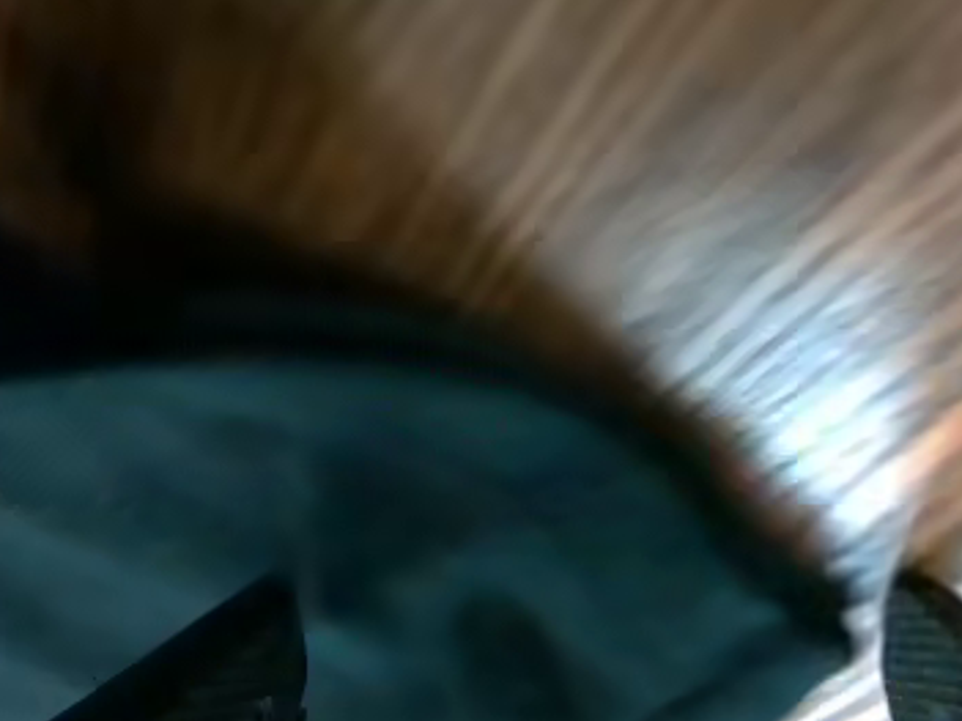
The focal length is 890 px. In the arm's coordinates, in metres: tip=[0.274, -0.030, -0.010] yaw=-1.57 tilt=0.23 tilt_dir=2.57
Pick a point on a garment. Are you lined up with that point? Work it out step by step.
Garment: pixel (47, 459)
Where the gripper would land: (612, 613)
Gap right in the image ~ -0.062 m
Gap up in the image ~ 0.014 m
Image right, in the arm's axes = (cos(yaw), sin(yaw)) = (cos(-1.57), sin(-1.57)) = (0.001, -1.000)
Image up, in the arm's axes = (-sin(yaw), cos(yaw)) = (1.000, 0.001)
Move = gap right * image right + gap up * image up = -0.062 * (0.001, -1.000) + 0.014 * (1.000, 0.001) = (0.014, 0.062) m
Goal = tip + move = (0.274, -0.030) + (0.014, 0.062) = (0.288, 0.032) m
Length of the move = sqrt(0.014**2 + 0.062**2) = 0.064 m
Lined up (within 0.02 m)? 0.064 >= 0.02, so no
